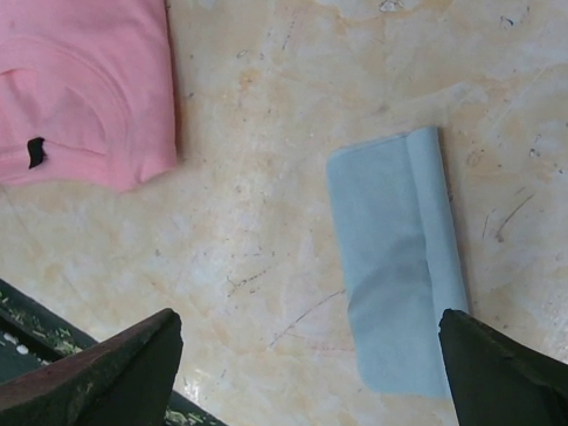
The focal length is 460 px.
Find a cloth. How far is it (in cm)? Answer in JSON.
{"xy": [388, 187], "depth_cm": 23.8}
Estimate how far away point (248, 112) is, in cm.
26.3
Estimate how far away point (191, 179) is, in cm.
28.3
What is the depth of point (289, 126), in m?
0.255
